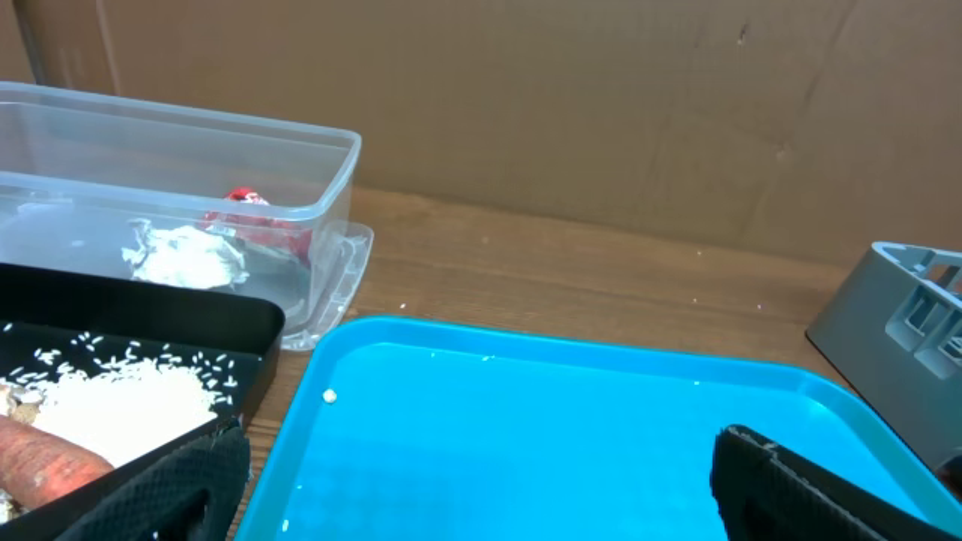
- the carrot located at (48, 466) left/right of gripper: left
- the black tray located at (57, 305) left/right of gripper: left
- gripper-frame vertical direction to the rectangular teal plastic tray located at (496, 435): down
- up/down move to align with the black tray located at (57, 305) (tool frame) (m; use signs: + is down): 0.09
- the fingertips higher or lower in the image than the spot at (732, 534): higher
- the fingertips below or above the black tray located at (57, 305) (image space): below
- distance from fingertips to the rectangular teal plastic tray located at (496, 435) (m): 0.22
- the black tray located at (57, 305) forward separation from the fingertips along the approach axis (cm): 20
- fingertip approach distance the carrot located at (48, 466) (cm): 8
